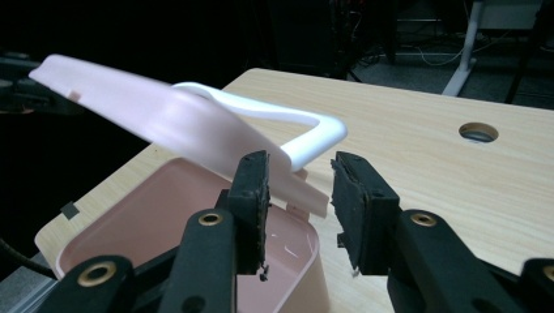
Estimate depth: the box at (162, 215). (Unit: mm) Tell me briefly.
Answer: Roughly 346 millimeters.
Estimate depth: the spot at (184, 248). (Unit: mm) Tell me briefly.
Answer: Roughly 60 millimeters.
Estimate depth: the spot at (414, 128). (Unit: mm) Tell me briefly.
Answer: Roughly 460 millimeters.
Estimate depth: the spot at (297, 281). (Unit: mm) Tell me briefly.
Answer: Roughly 196 millimeters.
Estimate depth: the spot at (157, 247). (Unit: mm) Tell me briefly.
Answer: Roughly 354 millimeters.
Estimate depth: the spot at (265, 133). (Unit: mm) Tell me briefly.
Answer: Roughly 540 millimeters.
